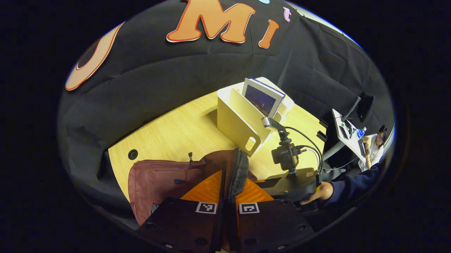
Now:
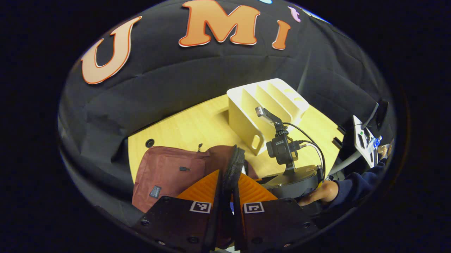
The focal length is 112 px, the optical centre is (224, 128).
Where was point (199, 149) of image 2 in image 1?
[191, 159]
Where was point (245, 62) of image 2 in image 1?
[230, 60]
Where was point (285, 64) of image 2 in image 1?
[267, 62]
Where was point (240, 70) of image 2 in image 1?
[224, 69]
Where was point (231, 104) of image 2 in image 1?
[222, 106]
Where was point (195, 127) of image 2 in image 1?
[180, 132]
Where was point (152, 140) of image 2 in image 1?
[135, 151]
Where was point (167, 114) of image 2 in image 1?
[148, 119]
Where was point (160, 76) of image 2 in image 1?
[140, 76]
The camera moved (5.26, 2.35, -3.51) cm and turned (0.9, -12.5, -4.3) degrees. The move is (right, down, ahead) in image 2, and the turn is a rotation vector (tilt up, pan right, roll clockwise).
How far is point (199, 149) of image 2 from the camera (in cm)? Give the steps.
Same point in image 1: (191, 159)
Lens distortion: too large to triangulate
Depth by eye ≈ 44.1 cm
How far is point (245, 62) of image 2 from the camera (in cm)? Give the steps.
Same point in image 1: (230, 60)
Lens distortion: too large to triangulate
Depth by eye ≈ 49.4 cm
